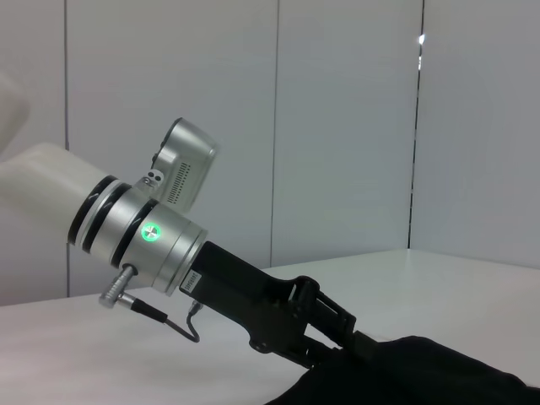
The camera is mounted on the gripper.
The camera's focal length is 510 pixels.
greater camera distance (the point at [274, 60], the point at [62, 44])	The point at [274, 60]
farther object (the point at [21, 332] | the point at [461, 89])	The point at [461, 89]
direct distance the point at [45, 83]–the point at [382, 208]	30.1 inches
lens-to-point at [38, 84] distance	30.5 inches
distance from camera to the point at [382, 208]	47.6 inches
